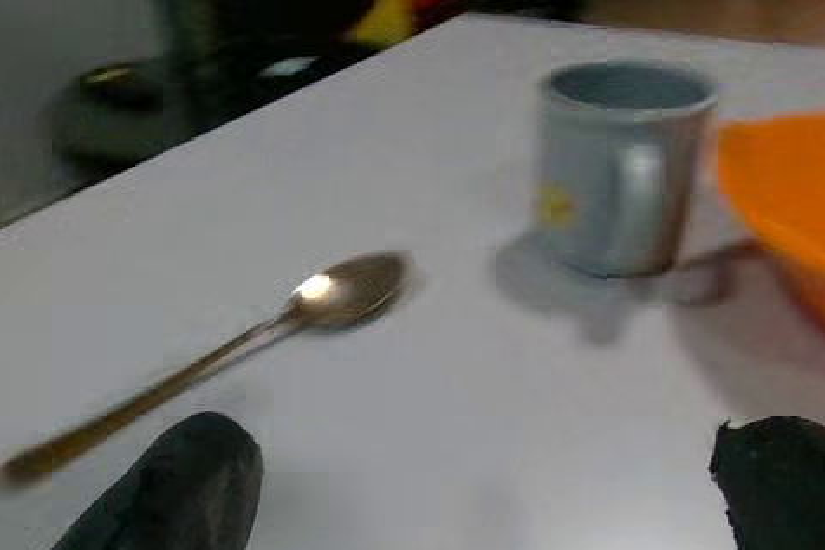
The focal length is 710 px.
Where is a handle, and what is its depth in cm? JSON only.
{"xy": [42, 458], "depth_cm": 25.7}
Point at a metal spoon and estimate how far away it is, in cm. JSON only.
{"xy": [354, 292], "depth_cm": 32.6}
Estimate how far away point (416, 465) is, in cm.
25.2
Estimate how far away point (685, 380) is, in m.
0.281
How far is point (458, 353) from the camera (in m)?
0.300
